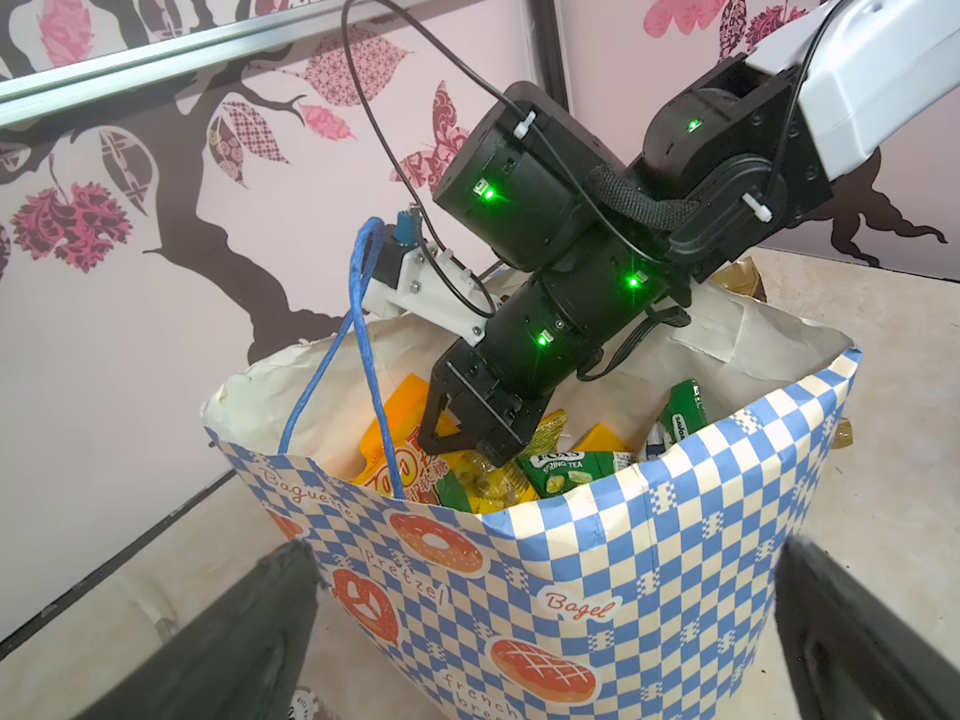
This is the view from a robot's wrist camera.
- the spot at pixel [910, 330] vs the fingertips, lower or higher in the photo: higher
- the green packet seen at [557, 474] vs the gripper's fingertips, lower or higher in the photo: higher
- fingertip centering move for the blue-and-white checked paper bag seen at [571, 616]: right: 13 millimetres; down: 87 millimetres
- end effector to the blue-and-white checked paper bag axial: 45 millimetres
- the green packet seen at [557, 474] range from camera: 377 millimetres
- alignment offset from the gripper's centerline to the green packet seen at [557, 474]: right: 17 millimetres; down: 199 millimetres
